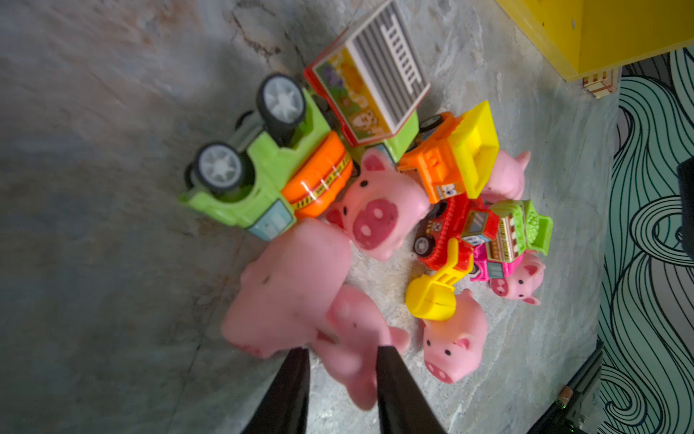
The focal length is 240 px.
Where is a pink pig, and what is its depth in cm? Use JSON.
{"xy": [456, 336], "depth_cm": 12.9}
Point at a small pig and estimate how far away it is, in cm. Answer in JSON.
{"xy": [519, 285], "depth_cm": 18.0}
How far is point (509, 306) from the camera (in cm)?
22.5
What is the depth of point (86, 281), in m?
0.068
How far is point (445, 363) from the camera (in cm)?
13.0
